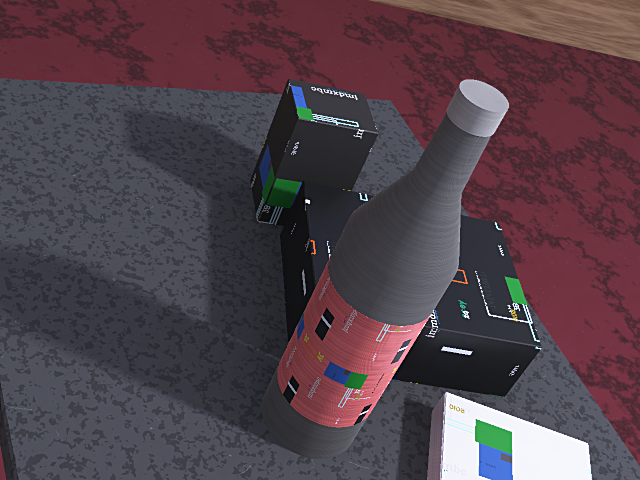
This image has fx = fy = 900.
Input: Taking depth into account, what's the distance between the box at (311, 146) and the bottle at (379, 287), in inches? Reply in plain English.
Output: Best guess: 10.2 in.
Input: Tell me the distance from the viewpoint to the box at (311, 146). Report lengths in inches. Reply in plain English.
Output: Estimated at 30.5 in.
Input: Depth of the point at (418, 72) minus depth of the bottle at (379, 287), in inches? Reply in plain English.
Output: by 105.8 in
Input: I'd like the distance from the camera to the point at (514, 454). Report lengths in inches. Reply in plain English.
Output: 27.1 in, roughly.
